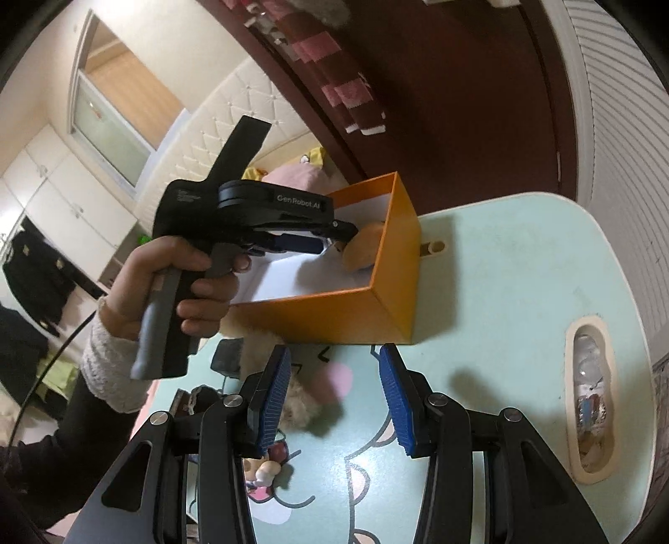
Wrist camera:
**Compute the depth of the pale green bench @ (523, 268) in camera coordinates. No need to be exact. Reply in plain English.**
Roughly 0.16 m.

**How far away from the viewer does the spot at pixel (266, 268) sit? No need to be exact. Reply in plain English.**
Its depth is about 0.36 m.

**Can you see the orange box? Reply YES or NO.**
YES

